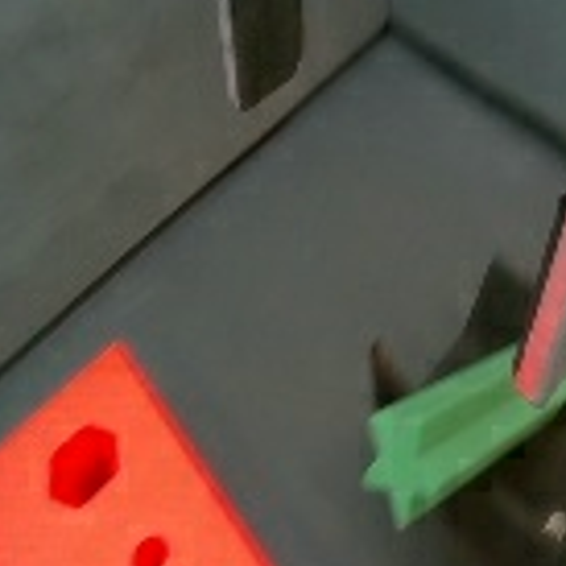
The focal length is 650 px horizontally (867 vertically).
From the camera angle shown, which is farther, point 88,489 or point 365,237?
point 365,237

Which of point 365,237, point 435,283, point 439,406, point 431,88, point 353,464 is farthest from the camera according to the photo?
point 431,88

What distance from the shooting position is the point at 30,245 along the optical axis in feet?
1.463

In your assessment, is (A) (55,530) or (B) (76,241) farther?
(B) (76,241)

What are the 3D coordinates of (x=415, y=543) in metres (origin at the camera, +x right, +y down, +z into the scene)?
(0.071, 0.104, 0.336)

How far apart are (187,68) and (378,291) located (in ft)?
0.619

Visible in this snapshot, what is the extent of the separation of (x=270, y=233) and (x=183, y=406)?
11.6 cm

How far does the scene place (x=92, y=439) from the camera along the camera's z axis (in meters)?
0.356

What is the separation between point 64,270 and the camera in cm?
45.3

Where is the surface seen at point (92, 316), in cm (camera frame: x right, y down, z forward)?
(-12.8, 1.8, 45.5)

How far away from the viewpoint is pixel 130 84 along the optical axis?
0.471 meters

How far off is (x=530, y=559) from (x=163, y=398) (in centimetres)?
23.2

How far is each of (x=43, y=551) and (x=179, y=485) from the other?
6.8 centimetres

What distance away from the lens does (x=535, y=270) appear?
0.408m

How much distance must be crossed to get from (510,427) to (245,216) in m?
0.251

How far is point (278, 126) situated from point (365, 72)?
81mm

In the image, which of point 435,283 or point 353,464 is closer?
point 353,464

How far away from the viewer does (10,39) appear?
0.445 metres

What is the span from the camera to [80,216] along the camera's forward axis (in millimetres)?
457

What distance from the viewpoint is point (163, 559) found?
315 millimetres

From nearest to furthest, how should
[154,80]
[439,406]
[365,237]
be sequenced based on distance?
[439,406] → [365,237] → [154,80]

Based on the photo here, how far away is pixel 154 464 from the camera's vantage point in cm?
33.0

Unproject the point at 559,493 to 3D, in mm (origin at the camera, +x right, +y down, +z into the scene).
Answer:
(147, 84, 327)
